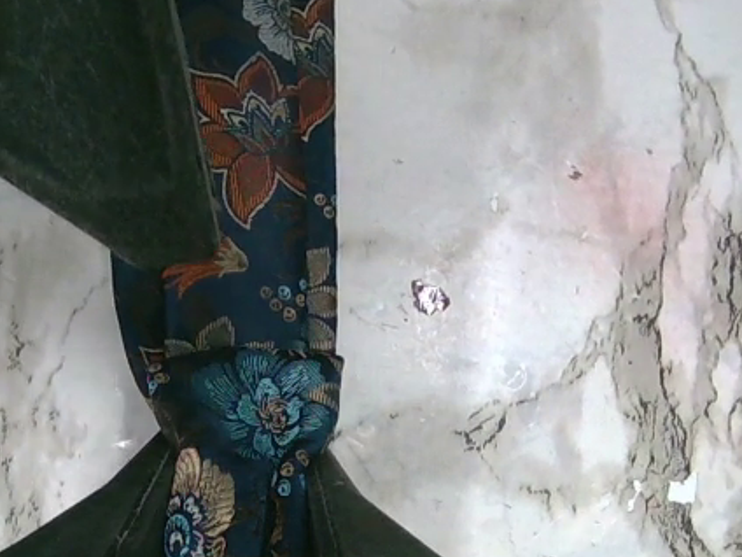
Follow the gripper's pointing line: does it get within 50 mm of the fabric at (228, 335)? (yes/no)
yes

Along the gripper's axis, how far is the fabric ahead of the jaws? Tell me briefly.
Roughly 13 mm ahead of the tips.

